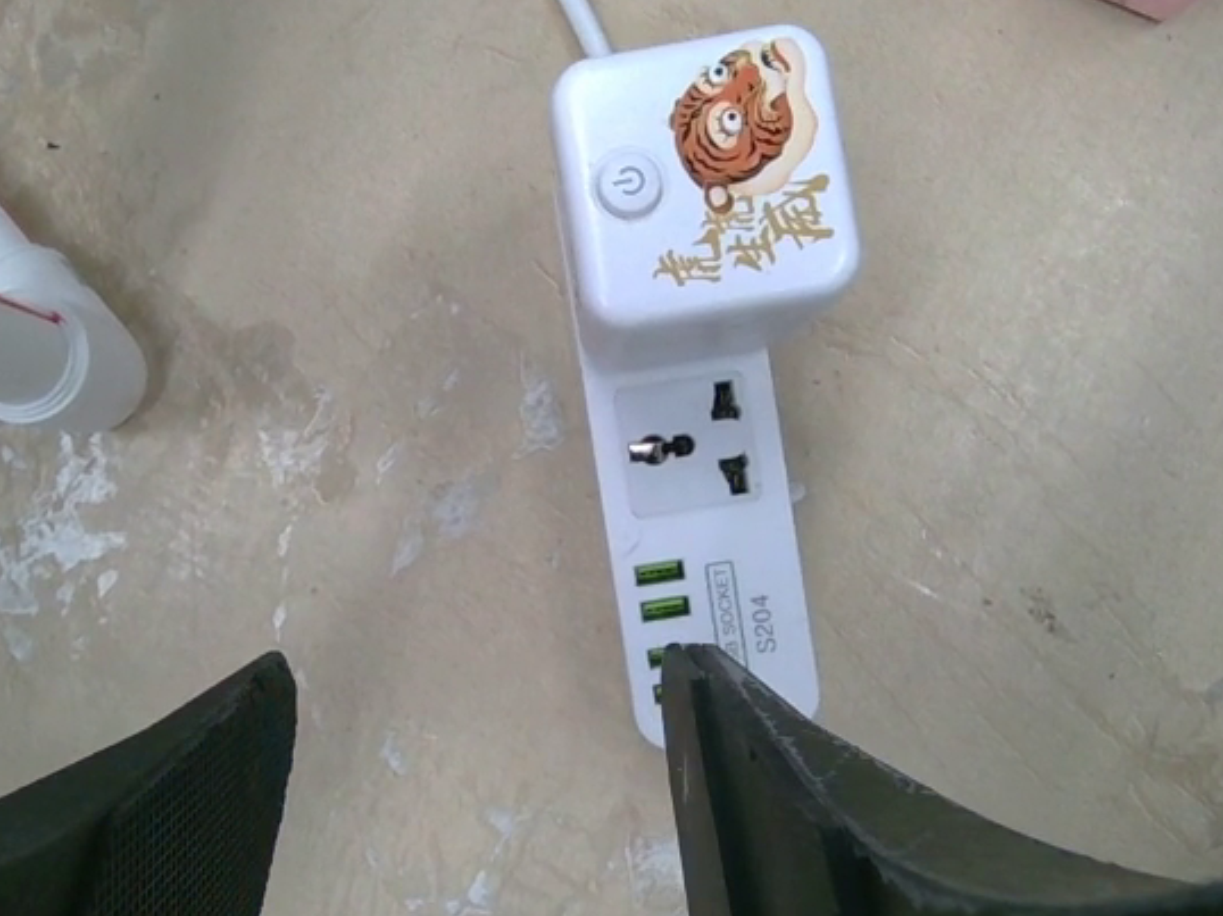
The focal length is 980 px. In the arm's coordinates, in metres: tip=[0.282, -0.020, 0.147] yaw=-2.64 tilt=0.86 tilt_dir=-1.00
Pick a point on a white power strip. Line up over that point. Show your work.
White power strip: at (708, 219)
Spot straight below the gripper: (549, 597)
Error right in the image ≈ 0.037 m
Error up in the image ≈ 0.081 m
Image right, in the arm's axes = (cos(yaw), sin(yaw)) = (cos(-2.64), sin(-2.64)) = (-0.877, -0.481)
Image up, in the arm's axes = (-sin(yaw), cos(yaw)) = (0.481, -0.877)
Move = error right × image right + error up × image up = 0.037 × (-0.877, -0.481) + 0.081 × (0.481, -0.877) = (0.007, -0.089) m
Target = tip + move = (0.282, -0.020) + (0.007, -0.089) = (0.289, -0.109) m
Distance to move = √(0.007² + (-0.089)²) = 0.089 m
Lined up before the move (within 0.02 m)? 0.089 ≥ 0.02, so no
